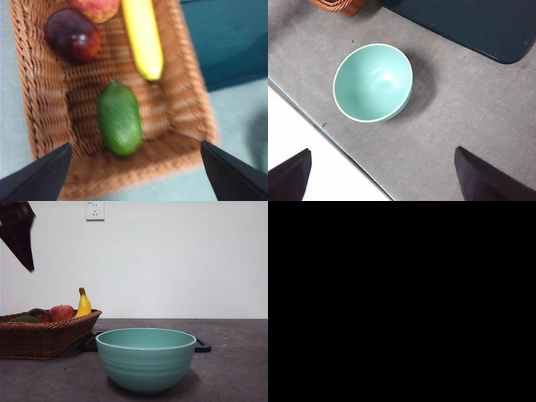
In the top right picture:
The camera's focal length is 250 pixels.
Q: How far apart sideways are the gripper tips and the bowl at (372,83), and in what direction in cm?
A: Left by 1.7 cm.
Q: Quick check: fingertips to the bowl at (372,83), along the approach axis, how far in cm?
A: Approximately 28.0 cm.
